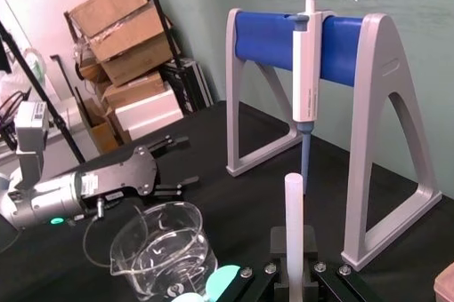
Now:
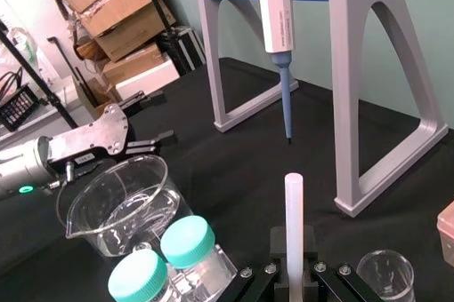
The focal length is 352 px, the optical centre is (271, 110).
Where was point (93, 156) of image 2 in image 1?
[121, 194]
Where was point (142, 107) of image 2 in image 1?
[167, 150]
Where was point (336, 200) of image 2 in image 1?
[342, 254]
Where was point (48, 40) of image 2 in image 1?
[51, 57]
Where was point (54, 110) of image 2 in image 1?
[58, 132]
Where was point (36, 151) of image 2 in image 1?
[73, 186]
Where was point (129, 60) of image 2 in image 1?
[131, 87]
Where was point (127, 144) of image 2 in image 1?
[155, 186]
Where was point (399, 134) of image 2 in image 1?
[398, 195]
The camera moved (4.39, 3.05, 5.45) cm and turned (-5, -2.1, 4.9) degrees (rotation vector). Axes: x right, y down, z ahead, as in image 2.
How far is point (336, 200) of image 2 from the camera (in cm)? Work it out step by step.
Same point in image 1: (342, 254)
Lens distortion: small
Corrected for the turn = (342, 254) rotated by (5, 2.1, -4.9) degrees = (364, 213)
Shift in x = 364 - 336 = 28 px
Pixels from centre = 364 - 271 = 93 px
Depth = (focal length * move right - pixels from centre * move ahead) / shift = (352 * 4.39 - 93 * 5.45) / 28 = (1545.28 - 506.85) / 28 = 1038.43 / 28 = 37.1 cm
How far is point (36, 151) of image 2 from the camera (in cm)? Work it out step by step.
Same point in image 1: (73, 186)
Lens distortion: small
Corrected for the turn = (73, 186) rotated by (5, 2.1, -4.9) degrees = (98, 169)
Shift in x = 98 - 36 = 62 px
Pixels from centre = 98 - 271 = -173 px
Depth = (focal length * move right - pixels from centre * move ahead) / shift = (352 * 4.39 - (-173) * 5.45) / 62 = (1545.28 - (-942.85)) / 62 = 2488.13 / 62 = 40.1 cm
